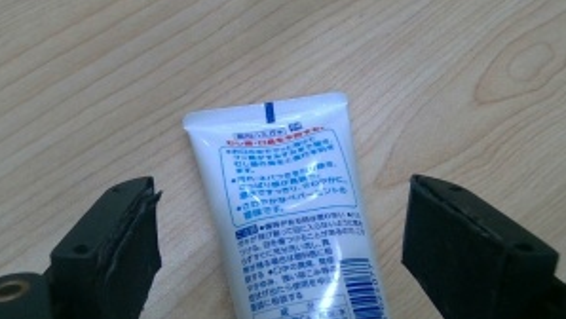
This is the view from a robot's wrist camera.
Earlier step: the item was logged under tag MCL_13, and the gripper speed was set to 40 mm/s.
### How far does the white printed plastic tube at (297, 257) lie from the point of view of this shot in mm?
Around 121 millimeters.

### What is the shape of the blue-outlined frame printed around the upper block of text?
A rectangle with rounded corners

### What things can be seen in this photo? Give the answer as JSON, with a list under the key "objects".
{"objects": ["white printed tube", "wood-grain surface", "two black gripper fingers"]}

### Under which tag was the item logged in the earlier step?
MCL_13

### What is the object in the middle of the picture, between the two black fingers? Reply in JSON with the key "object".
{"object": "white plastic tube with Japanese text"}

